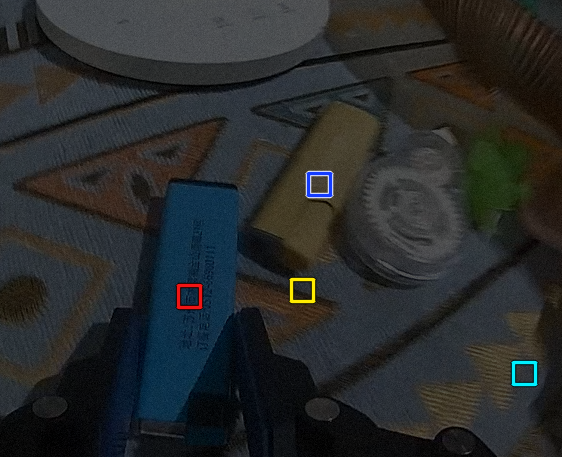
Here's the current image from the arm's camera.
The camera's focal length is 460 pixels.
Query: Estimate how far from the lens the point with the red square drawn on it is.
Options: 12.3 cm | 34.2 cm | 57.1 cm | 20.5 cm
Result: 12.3 cm
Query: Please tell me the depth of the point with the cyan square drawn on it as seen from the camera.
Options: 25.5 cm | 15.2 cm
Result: 15.2 cm
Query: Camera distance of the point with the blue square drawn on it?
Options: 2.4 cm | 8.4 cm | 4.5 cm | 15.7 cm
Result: 15.7 cm
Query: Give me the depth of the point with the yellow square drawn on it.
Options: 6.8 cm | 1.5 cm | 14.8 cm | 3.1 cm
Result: 14.8 cm
